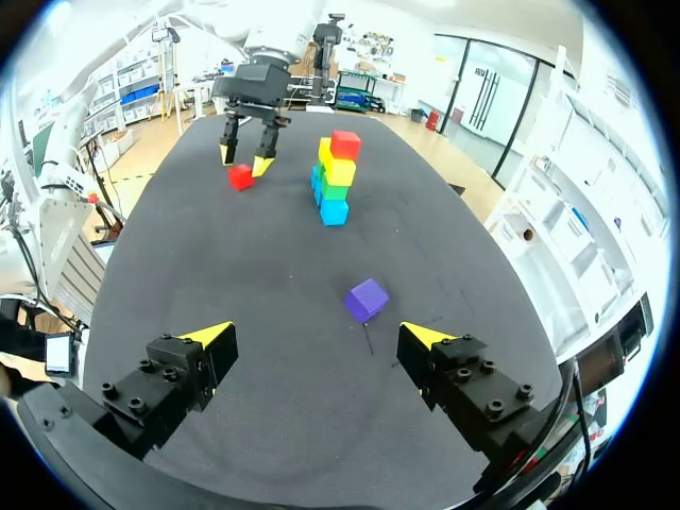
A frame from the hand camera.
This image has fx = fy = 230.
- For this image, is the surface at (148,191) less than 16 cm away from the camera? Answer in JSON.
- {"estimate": false}
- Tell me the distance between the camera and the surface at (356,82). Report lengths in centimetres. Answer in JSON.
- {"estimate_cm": 332.6}
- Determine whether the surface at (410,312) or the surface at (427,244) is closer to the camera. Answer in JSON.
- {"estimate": "surface at (410,312)"}
